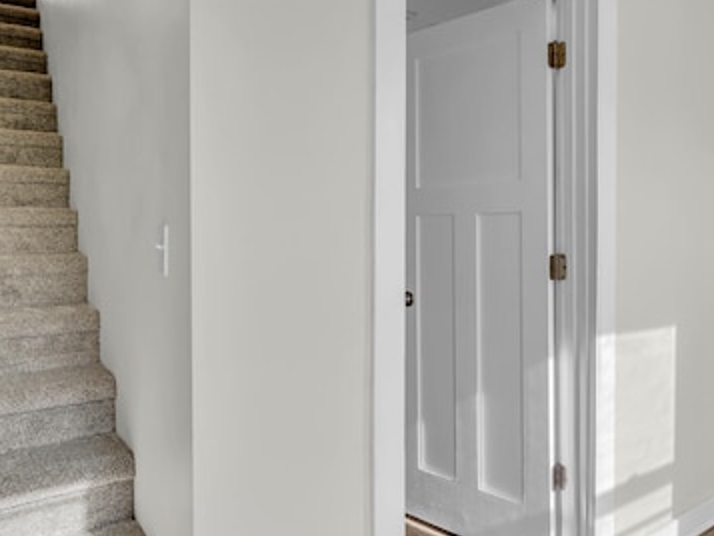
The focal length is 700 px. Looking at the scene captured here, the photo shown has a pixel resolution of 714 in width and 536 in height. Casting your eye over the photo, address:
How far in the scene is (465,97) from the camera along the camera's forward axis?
104 inches

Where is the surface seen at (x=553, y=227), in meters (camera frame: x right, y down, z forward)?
(0.68, -0.14, 2.35)

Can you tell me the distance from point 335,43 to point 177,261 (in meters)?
0.61

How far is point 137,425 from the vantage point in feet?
6.62

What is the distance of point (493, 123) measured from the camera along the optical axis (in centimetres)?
251

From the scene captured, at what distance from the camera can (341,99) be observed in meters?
1.65

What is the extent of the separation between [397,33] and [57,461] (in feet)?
4.79

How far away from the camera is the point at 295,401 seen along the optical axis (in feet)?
5.32

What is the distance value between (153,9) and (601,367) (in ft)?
5.54

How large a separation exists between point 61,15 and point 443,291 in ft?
7.16

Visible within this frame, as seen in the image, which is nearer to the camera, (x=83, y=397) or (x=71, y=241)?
(x=83, y=397)

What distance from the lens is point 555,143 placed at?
7.61ft

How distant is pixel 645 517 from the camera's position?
7.95ft

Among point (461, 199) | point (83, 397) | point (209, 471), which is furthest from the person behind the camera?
point (461, 199)

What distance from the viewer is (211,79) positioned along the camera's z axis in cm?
148

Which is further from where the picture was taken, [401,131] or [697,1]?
[697,1]

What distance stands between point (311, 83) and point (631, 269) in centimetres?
136

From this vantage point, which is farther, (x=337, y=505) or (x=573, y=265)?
(x=573, y=265)

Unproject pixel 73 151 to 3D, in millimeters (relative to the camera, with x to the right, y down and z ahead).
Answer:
(-1126, -478, 3013)

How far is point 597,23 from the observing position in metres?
2.19

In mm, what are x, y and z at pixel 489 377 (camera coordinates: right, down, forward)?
(507, 413, 2624)

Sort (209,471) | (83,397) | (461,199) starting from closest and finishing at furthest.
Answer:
(209,471) < (83,397) < (461,199)

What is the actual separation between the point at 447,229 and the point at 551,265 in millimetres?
536
